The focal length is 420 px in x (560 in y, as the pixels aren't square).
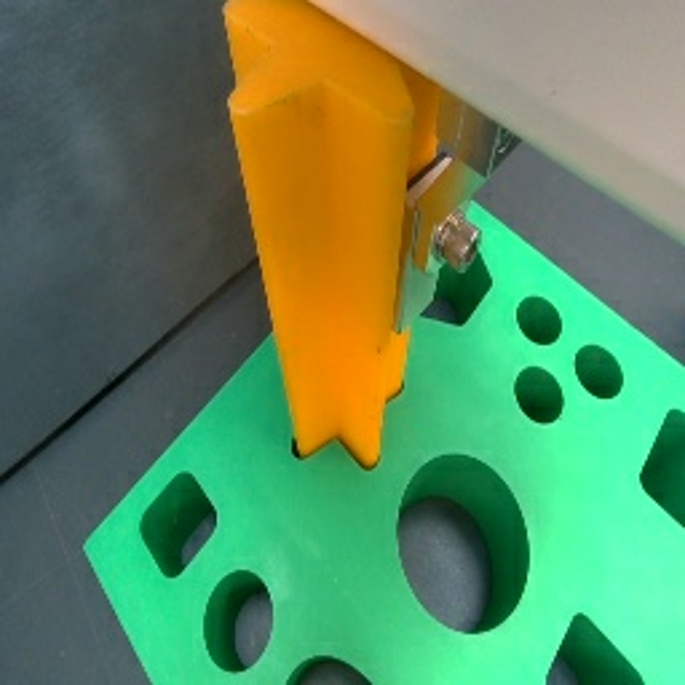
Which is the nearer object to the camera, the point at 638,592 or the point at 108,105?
the point at 638,592

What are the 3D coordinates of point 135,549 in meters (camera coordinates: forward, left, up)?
(0.169, 0.081, -0.063)

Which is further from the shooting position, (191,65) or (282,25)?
(191,65)

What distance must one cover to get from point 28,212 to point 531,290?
266 millimetres

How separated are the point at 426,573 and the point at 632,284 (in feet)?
0.666

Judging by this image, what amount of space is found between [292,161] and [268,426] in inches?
4.34

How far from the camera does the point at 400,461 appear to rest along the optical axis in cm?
18.1

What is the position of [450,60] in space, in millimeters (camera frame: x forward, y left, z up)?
(74, -21, 38)

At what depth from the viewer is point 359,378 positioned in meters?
0.149

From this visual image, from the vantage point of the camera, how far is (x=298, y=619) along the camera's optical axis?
0.158 m

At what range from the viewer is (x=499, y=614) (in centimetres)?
17.3

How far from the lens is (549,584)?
16.1cm

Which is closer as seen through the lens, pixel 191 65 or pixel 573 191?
pixel 191 65

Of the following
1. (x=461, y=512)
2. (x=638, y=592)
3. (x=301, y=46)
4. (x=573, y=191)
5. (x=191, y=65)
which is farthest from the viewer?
(x=573, y=191)

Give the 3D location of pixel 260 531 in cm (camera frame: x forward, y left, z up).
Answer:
(17.1, 3.0, -5.7)

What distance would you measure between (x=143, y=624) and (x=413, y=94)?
0.544 feet

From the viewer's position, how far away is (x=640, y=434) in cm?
18.3

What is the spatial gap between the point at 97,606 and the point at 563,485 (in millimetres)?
223

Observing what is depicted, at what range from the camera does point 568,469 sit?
0.178 m

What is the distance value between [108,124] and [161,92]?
3.3 centimetres

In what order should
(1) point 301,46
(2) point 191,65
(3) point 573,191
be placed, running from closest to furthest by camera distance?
(1) point 301,46 < (2) point 191,65 < (3) point 573,191

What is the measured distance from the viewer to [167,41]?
24.3cm

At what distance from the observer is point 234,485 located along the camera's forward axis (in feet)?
0.587
